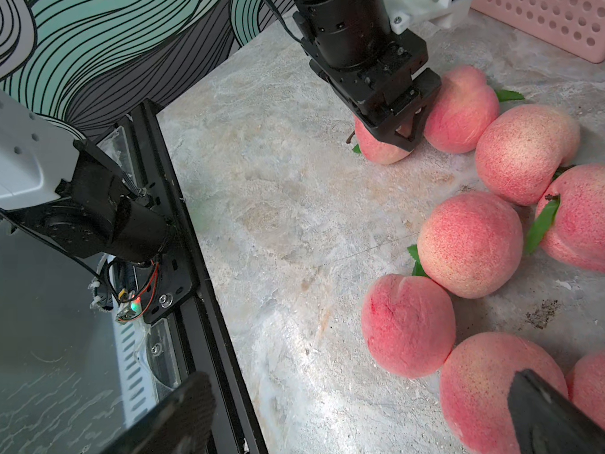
farther item, the spot at pixel (287, 203) vs the spot at pixel (108, 37): The spot at pixel (108, 37)
Distance (the spot at pixel (501, 392), the spot at pixel (287, 203)): 0.276 meters
the spot at pixel (501, 392) depth value: 0.160 meters
distance camera to the spot at pixel (175, 339): 0.368 meters
the spot at pixel (337, 338) depth from viewpoint: 0.288 meters
camera depth of the spot at pixel (139, 79): 0.594 meters
the spot at pixel (386, 162) distance from lens: 0.313 meters
the spot at pixel (139, 79)–the spot at pixel (386, 162) distance: 0.504 meters
